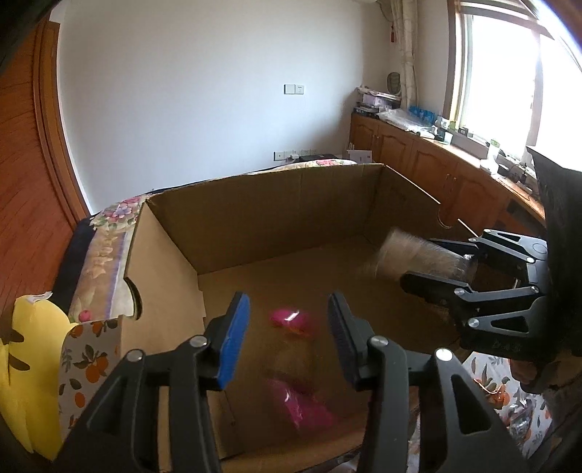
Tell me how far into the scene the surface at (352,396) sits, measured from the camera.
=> 16.2 cm.
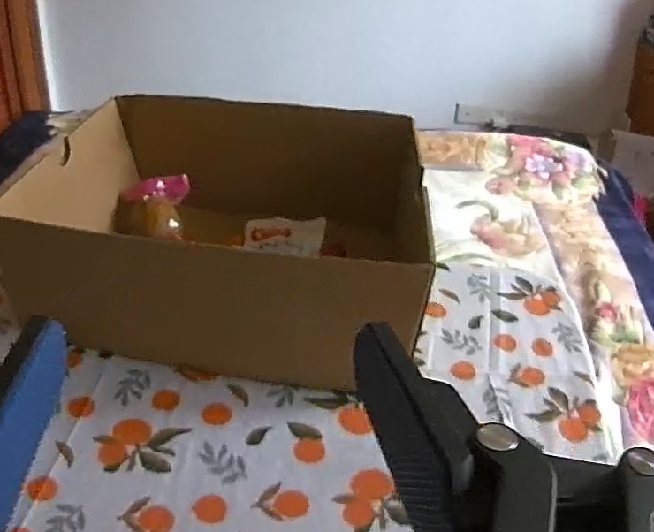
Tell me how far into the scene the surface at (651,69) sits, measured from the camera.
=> 171.3 cm.
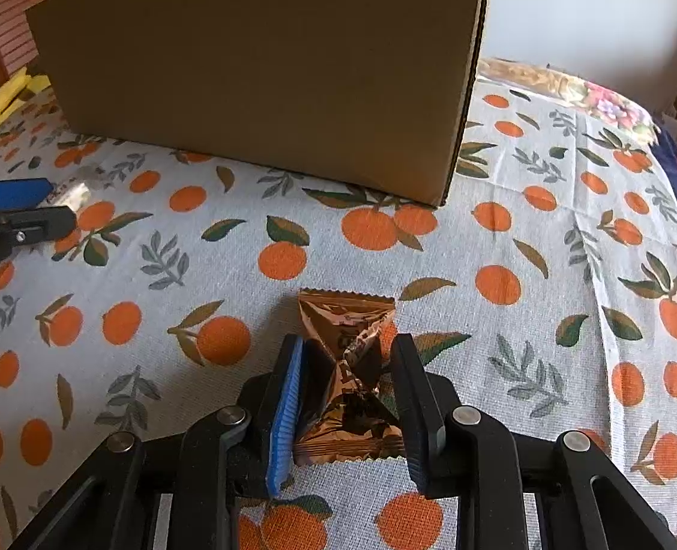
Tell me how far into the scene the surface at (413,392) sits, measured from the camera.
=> 8.6 cm.
